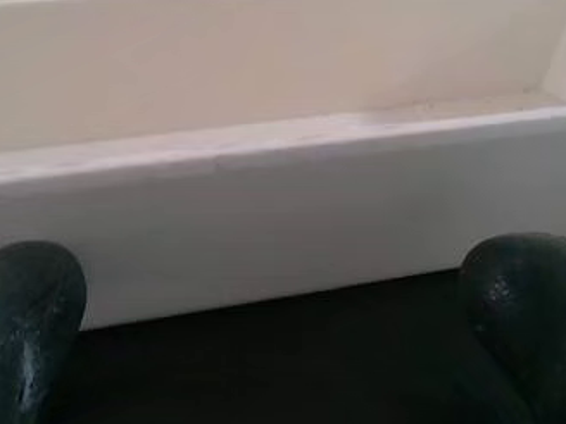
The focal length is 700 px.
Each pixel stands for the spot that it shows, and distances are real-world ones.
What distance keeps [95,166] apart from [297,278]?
0.120ft

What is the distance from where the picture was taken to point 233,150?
0.302 ft

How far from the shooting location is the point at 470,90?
166mm

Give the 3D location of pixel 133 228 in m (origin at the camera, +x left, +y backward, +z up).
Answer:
(0.020, -0.093, -0.002)

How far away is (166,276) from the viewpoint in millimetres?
100

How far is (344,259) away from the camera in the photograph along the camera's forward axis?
10.8 cm

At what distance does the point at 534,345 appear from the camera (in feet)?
0.277

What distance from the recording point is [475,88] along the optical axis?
0.166 m

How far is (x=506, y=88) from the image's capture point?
0.555 feet

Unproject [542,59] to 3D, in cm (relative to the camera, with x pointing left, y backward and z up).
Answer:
(-6.2, -17.2, 3.7)

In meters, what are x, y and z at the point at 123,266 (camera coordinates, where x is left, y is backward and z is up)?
(0.022, -0.097, -0.008)

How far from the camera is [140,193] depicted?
0.297 ft

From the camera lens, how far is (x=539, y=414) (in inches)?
3.23

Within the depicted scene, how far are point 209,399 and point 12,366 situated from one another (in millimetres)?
35
